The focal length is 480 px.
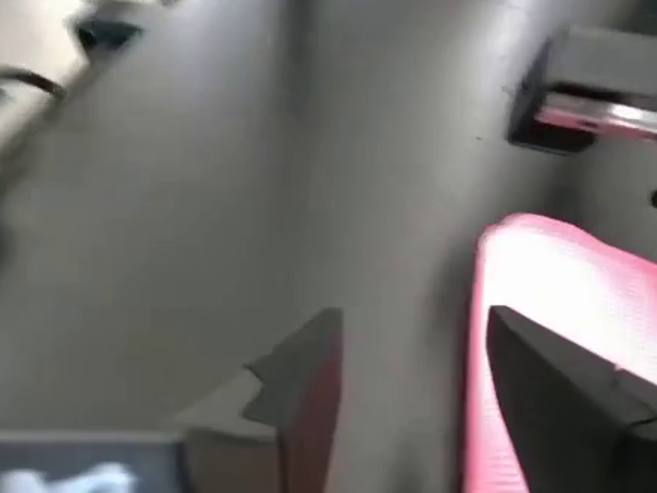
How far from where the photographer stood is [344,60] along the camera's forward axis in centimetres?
26.2

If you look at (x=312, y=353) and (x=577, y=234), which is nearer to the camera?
(x=312, y=353)

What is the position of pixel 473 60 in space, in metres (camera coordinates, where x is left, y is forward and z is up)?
(-0.083, 0.270, 0.106)

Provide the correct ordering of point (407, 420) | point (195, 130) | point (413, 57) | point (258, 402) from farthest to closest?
point (413, 57) > point (195, 130) > point (407, 420) > point (258, 402)

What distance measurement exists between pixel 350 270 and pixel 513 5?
0.244 meters

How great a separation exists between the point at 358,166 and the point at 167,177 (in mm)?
80

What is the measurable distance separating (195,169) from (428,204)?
0.324 ft

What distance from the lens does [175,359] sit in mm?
158

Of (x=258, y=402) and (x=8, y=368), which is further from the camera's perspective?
(x=8, y=368)

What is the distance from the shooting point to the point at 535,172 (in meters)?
0.217

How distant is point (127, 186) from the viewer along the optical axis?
0.200 metres

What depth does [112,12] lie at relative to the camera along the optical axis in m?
0.273

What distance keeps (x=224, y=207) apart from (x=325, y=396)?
127 mm

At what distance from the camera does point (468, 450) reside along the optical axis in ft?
0.468

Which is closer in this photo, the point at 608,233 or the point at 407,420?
the point at 407,420

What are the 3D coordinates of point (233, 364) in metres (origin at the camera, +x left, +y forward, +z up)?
(0.030, 0.157, -0.037)

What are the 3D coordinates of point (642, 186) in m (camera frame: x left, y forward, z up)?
(-0.146, 0.213, 0.028)

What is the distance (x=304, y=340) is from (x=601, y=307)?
0.426 feet

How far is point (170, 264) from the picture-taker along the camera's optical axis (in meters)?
0.179

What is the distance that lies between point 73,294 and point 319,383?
12.6 centimetres

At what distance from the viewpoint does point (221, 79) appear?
24.6cm

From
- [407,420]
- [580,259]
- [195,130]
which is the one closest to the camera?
[407,420]

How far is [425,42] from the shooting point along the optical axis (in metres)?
0.278
